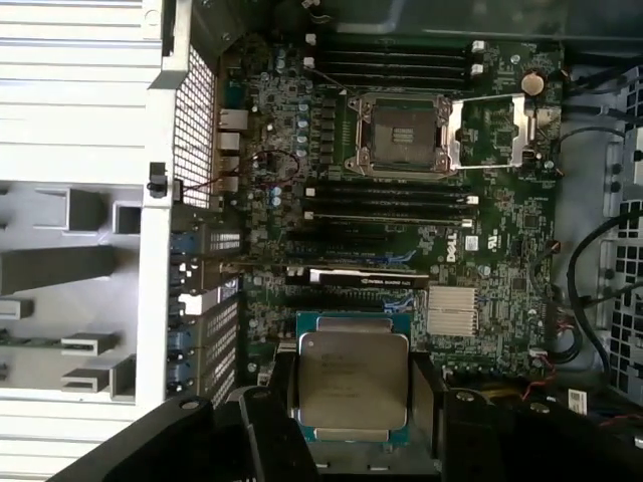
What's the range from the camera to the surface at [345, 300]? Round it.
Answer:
37 centimeters.
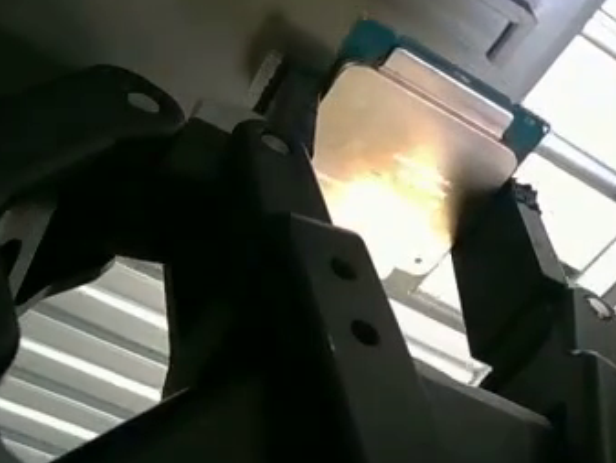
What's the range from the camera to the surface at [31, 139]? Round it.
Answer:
9 centimeters.
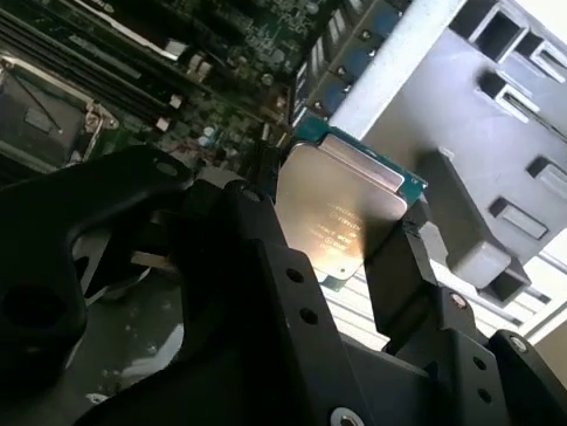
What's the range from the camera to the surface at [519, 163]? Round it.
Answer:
38 centimeters.
